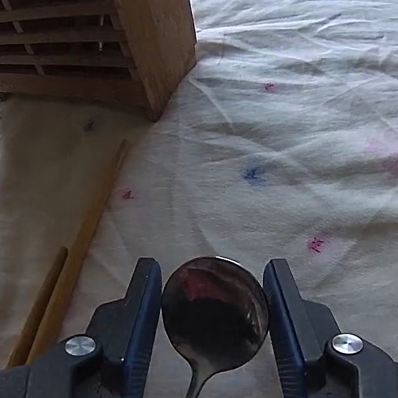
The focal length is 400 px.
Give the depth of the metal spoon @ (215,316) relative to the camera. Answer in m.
0.100 metres

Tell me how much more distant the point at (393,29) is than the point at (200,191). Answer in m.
0.044 metres

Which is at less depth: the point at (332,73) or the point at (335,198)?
the point at (335,198)

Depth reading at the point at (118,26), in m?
0.169 metres

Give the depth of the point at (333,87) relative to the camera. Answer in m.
0.200 metres

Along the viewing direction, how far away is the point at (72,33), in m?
0.184 metres

